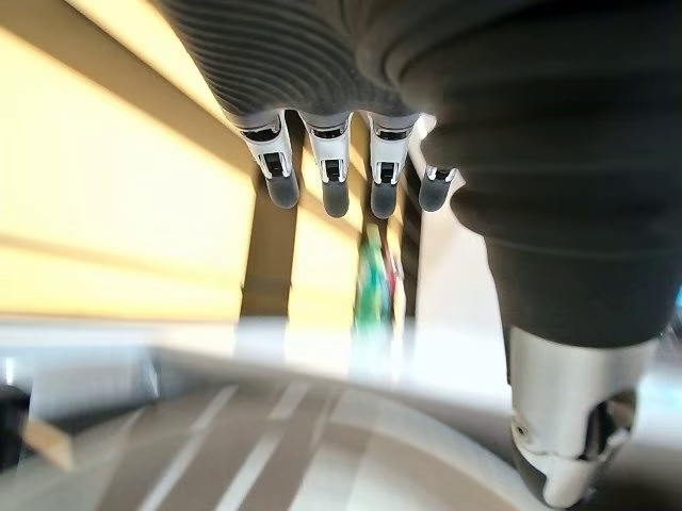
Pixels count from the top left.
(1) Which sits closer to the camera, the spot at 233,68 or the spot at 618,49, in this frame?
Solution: the spot at 618,49
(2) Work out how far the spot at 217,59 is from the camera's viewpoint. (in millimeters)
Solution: 73 mm
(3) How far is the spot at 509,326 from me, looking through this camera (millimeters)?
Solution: 76 mm
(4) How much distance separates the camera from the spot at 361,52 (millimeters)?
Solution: 63 mm
